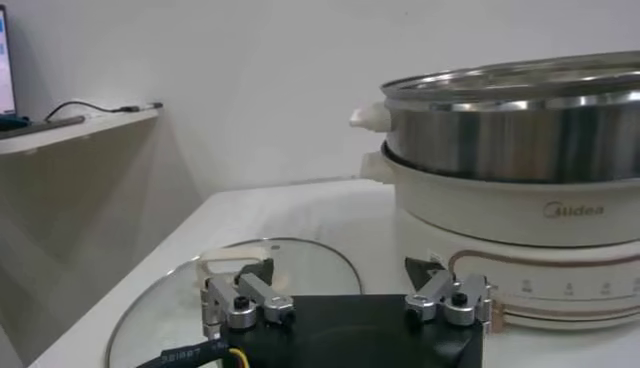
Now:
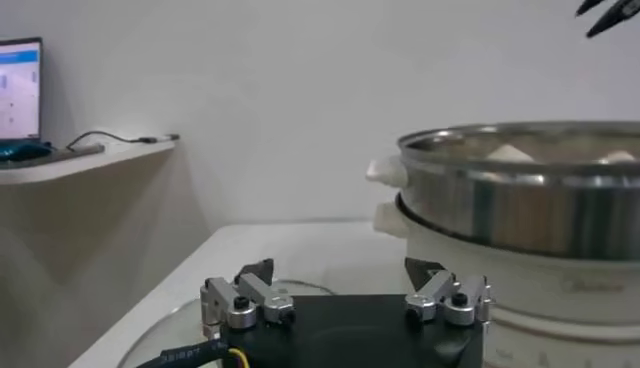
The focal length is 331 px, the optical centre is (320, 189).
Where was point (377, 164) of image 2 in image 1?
[361, 111]
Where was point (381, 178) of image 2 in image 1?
[365, 124]
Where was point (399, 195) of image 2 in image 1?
[385, 143]
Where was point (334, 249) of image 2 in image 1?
[326, 207]
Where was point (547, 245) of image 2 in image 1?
[531, 172]
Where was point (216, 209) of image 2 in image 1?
[206, 176]
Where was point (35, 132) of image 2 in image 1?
[11, 108]
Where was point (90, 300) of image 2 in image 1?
[90, 275]
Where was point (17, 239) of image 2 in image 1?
[9, 220]
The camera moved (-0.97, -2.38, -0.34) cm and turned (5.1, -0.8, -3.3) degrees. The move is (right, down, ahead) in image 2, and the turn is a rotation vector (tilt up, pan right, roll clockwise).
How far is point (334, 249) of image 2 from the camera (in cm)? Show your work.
In image 1: (326, 207)
Lens distortion: small
Corrected for the turn = (326, 207) rotated by (-5.1, 0.8, 3.3) degrees = (329, 237)
Parallax in y = 237 − 249 = -12 px
Pixels from centre = 237 − 189 = 48 px
Depth = (focal length × move down − pixels from centre × move ahead) / parallax = (331 × (-2.38) − 48 × (-0.34)) / (-12) = (-787.78 − (-16.32)) / (-12) = -771.46 / (-12) = 64.3 cm
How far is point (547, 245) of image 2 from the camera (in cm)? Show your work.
In image 1: (531, 172)
Lens distortion: small
Corrected for the turn = (531, 172) rotated by (-5.1, 0.8, 3.3) degrees = (538, 214)
Parallax in y = 214 − 245 = -31 px
Pixels from centre = 214 − 189 = 25 px
Depth = (focal length × move down − pixels from centre × move ahead) / parallax = (331 × (-2.38) − 25 × (-0.34)) / (-31) = (-787.78 − (-8.5)) / (-31) = -779.28 / (-31) = 25.1 cm
